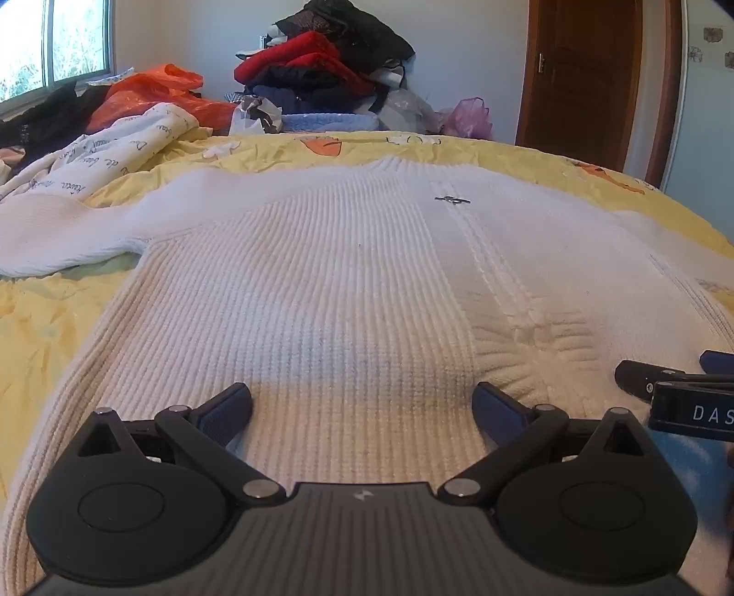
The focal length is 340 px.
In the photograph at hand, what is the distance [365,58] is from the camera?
143.8 cm

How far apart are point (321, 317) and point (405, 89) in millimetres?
1931

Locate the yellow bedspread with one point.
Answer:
(41, 321)

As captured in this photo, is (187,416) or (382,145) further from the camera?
(382,145)

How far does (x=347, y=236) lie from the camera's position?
0.825ft

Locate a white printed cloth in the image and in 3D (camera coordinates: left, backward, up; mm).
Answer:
[106,156], at (367, -358, 215)

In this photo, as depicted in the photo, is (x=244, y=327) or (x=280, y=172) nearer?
(x=244, y=327)

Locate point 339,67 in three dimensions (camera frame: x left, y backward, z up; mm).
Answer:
(103, -1340, 1125)

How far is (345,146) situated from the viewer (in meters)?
0.480

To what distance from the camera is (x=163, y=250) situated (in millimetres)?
216

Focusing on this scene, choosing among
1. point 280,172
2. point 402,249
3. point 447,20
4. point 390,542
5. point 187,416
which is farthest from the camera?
point 447,20

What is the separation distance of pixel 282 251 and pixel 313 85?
1.457 m

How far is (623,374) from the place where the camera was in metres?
0.143

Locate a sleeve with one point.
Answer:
[60,239]

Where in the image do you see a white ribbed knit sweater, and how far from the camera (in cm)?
[321,284], 19.8 cm

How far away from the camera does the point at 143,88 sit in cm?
63.0

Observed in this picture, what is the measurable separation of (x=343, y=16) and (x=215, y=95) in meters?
1.181

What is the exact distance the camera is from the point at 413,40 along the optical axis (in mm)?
1677

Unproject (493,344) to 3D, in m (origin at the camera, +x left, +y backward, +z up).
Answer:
(-0.065, -0.160, -0.019)

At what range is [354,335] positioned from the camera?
0.164 m

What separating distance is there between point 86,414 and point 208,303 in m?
0.094

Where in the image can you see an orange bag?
(156, 92)
